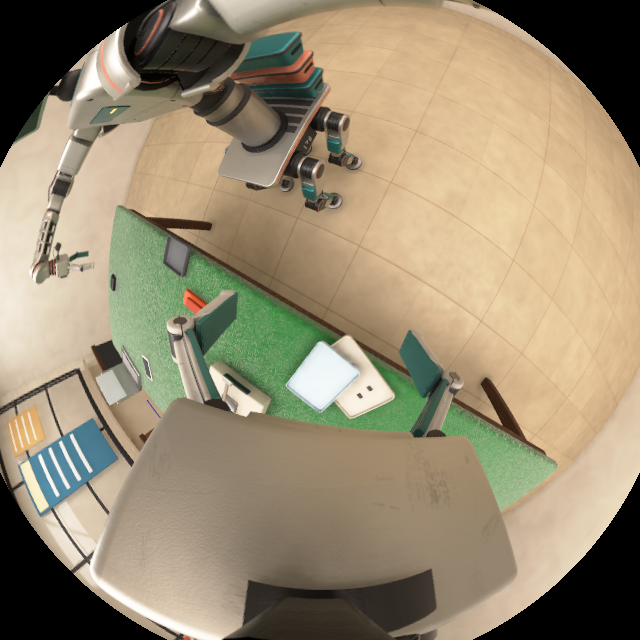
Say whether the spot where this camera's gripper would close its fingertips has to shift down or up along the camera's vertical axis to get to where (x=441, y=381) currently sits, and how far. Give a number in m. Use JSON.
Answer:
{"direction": "down", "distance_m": 0.035}

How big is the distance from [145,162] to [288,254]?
8.361 feet

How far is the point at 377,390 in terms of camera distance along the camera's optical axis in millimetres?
444

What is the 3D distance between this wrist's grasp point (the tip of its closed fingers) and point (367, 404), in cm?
36.4

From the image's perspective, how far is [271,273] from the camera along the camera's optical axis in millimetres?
1292

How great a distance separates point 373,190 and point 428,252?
0.438 m

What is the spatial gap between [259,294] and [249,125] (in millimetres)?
520

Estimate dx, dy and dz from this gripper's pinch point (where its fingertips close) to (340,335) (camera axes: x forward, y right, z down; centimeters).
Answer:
(35.6, 4.8, 3.5)

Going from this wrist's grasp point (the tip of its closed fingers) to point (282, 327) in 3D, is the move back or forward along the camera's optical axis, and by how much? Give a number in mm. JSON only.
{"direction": "forward", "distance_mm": 315}

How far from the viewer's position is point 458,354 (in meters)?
1.037

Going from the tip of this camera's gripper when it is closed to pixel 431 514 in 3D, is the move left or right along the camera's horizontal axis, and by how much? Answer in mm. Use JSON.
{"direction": "right", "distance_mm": 23}

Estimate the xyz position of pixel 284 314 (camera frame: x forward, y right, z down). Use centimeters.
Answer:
(47.9, -8.0, -1.2)

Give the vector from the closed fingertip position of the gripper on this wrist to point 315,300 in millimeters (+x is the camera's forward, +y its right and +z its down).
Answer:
(1070, -29, -117)

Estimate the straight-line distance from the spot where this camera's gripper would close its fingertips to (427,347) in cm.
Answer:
8.5

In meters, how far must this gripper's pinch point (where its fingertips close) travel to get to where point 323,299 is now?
1.059

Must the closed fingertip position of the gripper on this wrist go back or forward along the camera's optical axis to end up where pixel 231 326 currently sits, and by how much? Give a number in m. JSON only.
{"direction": "forward", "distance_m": 0.370}

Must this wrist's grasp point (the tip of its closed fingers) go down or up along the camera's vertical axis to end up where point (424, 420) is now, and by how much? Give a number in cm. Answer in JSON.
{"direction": "down", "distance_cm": 4.2}

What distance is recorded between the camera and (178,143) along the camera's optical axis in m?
1.274

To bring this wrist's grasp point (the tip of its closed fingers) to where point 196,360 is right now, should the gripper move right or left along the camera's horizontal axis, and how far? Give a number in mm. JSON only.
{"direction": "left", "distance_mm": 58}

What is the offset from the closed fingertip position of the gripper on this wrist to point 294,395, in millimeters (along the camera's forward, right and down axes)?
(359, -69, 194)
